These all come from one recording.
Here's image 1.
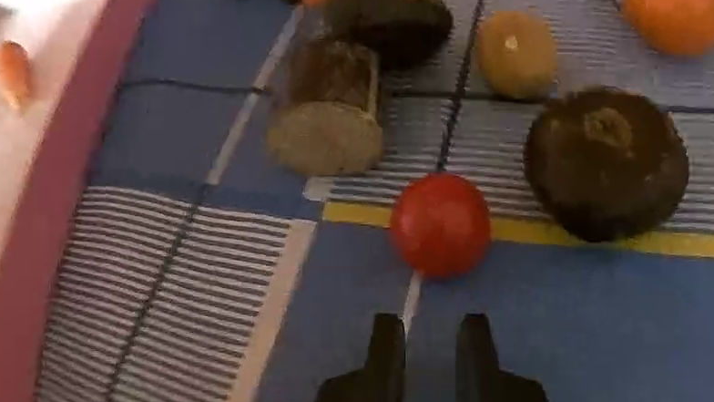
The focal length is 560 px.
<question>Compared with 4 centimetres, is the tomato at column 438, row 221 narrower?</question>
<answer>yes</answer>
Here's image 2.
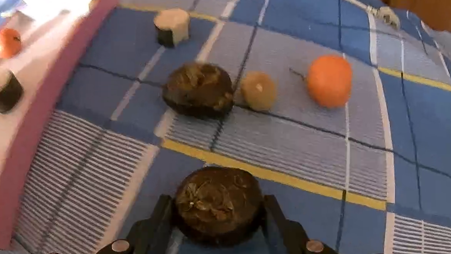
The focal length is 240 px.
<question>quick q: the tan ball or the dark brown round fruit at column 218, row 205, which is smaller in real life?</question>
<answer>tan ball</answer>
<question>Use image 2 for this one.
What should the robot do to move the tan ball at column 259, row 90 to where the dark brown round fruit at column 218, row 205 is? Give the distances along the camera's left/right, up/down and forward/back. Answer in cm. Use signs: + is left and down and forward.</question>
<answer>(+2.8, +6.1, -5.2)</answer>
